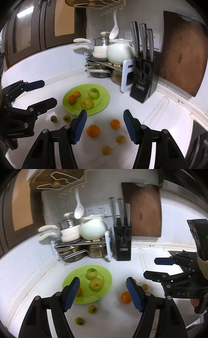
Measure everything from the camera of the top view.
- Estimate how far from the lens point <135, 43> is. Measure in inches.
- Around 9.1 inches.
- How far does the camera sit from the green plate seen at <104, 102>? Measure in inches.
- Around 12.9 inches.
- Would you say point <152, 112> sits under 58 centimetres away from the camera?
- Yes.
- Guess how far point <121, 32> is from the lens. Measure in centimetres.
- Around 46.7 centimetres.
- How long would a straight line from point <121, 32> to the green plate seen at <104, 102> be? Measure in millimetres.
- Around 506 millimetres.
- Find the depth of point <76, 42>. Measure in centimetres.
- Around 45.6 centimetres.
